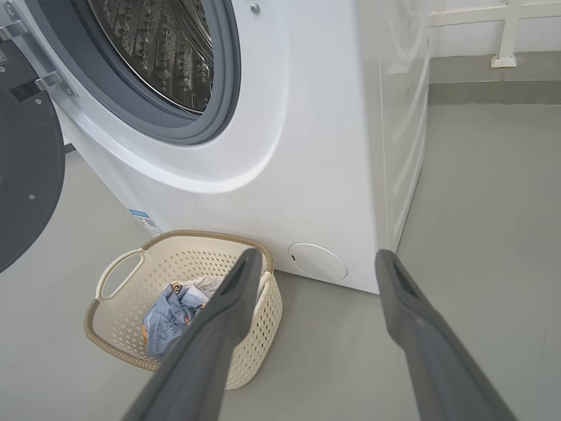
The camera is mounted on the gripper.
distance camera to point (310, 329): 47.7 cm
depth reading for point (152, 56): 51.3 cm
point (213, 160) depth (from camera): 43.8 cm
